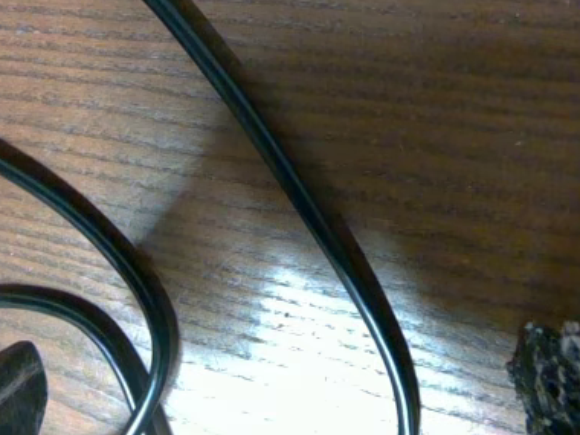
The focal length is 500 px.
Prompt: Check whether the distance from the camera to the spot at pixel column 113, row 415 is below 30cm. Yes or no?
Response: Yes

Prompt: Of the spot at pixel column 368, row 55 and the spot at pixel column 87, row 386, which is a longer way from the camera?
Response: The spot at pixel column 87, row 386

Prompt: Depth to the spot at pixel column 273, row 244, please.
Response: 10.4cm

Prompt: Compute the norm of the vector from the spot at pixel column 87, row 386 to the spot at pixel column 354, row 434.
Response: 6.8cm

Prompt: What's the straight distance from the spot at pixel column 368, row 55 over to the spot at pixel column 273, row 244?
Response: 4.2cm

